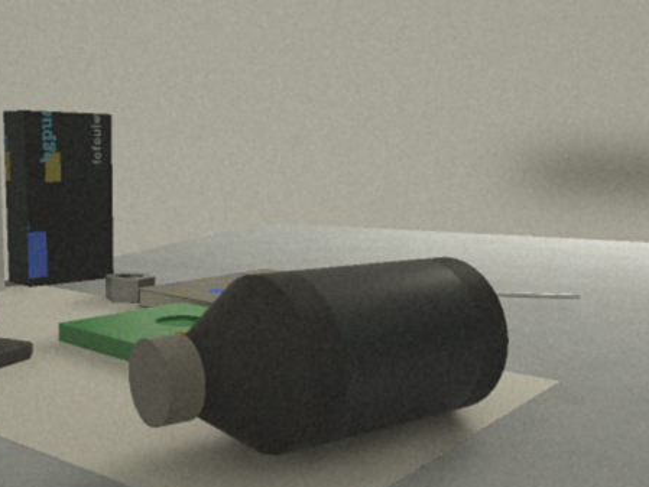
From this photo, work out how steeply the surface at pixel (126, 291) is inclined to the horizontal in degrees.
roughly 90 deg
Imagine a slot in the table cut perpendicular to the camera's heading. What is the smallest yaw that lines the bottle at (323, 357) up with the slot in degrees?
roughly 39 deg
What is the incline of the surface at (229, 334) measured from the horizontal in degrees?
roughly 48 deg
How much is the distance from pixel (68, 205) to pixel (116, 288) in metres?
roughly 0.109 m
